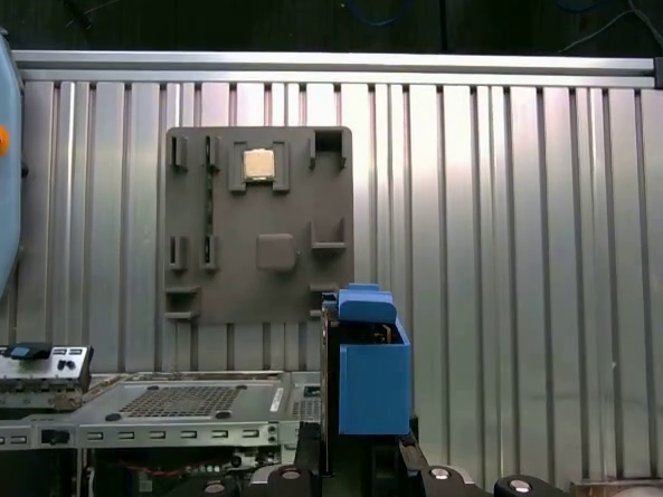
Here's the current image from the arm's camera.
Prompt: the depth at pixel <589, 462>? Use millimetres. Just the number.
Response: 488

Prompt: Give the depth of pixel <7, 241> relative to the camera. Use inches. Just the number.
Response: 17.5

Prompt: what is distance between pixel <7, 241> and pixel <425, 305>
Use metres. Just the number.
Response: 0.444

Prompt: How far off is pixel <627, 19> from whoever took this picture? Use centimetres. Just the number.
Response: 139.3

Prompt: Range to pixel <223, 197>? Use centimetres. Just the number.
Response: 48.4

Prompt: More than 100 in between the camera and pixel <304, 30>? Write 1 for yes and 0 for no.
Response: 0

